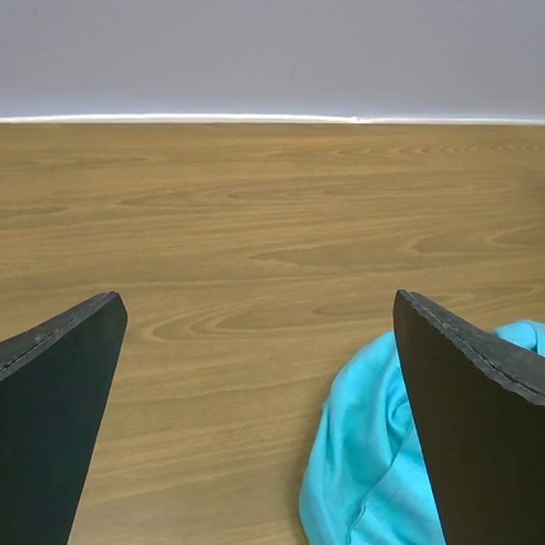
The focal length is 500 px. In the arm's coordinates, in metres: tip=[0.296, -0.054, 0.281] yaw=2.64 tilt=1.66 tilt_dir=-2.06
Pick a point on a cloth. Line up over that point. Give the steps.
Cloth: at (366, 494)
Spot straight below the gripper: (211, 542)
Offset right in the picture: about 0.106 m
Offset up in the picture: about 0.027 m
Picture right, in the arm's axes = (cos(yaw), sin(yaw)) = (cos(2.64), sin(2.64)) = (-0.877, 0.481)
Picture up, in the arm's axes = (-sin(yaw), cos(yaw)) = (-0.481, -0.877)
Move = offset right * picture right + offset up * picture up = 0.106 * (-0.877, 0.481) + 0.027 * (-0.481, -0.877) = (-0.106, 0.027) m
Goal = tip + move = (0.296, -0.054) + (-0.106, 0.027) = (0.190, -0.027) m
Distance to move = sqrt((-0.106)^2 + 0.027^2) = 0.109 m
Lined up before the move (within 0.02 m)? 0.109 >= 0.02, so no
